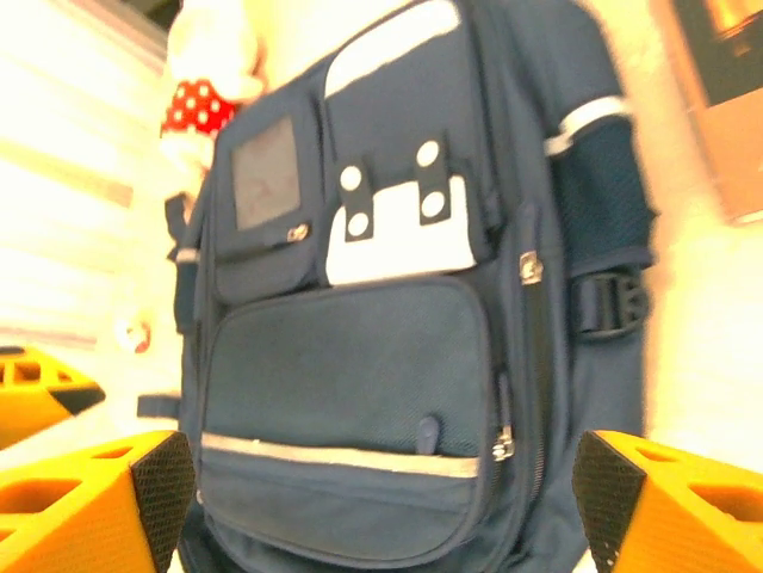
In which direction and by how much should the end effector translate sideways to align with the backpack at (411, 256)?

right by 16 millimeters

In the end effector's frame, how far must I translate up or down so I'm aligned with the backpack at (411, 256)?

down by 36 millimeters

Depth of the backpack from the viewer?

286 millimeters

